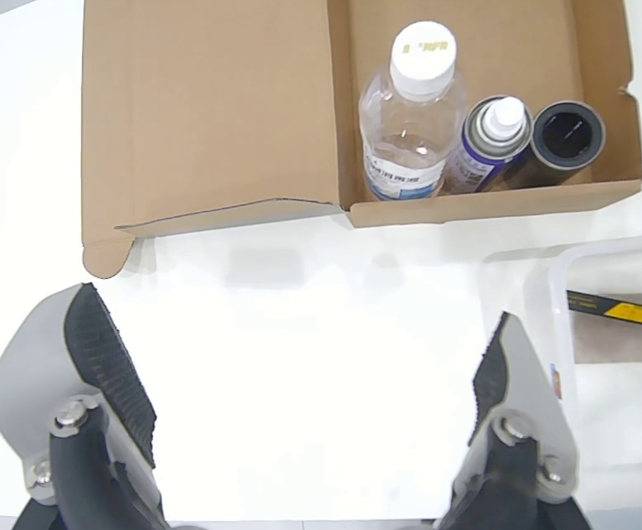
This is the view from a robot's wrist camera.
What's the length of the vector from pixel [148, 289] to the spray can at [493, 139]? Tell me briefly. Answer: Roughly 0.339 m.
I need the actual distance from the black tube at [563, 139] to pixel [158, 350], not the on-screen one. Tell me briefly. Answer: Approximately 0.402 m.
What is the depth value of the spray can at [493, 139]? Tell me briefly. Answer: I'd estimate 0.261 m.
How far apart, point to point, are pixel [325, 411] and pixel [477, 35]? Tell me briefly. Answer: About 0.372 m apart.
